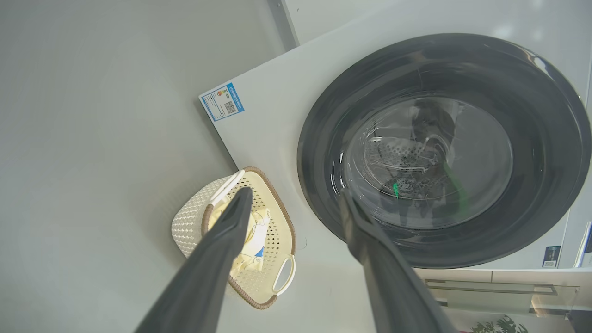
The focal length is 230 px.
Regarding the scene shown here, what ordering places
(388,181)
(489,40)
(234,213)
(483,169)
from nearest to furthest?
(234,213) → (489,40) → (483,169) → (388,181)

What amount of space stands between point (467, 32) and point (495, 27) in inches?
1.39

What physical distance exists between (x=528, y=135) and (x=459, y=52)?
0.583 ft

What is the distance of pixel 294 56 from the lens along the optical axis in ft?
1.299

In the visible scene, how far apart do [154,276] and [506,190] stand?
26.77 inches

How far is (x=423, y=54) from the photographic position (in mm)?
334

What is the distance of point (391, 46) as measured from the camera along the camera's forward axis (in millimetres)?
342

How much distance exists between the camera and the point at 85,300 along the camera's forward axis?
13.60 inches

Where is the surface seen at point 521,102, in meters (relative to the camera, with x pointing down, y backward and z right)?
(-0.086, -0.321, 0.336)

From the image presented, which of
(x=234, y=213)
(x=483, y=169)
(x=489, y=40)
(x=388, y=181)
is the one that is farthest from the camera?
(x=388, y=181)

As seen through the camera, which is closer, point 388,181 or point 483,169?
point 483,169

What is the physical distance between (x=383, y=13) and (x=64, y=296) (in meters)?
0.643

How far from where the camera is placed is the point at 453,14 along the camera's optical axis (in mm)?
311

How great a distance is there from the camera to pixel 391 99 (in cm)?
40.3

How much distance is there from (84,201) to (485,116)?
0.679 meters

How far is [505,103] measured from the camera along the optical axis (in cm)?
33.3

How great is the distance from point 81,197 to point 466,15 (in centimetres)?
65.9

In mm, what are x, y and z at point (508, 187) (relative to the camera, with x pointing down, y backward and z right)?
(48, -391, 380)

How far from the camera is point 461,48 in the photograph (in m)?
0.317

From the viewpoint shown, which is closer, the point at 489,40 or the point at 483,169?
the point at 489,40

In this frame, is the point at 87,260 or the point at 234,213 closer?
the point at 234,213

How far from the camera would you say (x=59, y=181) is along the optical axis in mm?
346

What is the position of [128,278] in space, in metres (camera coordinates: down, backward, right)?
(0.217, -0.407, -0.305)
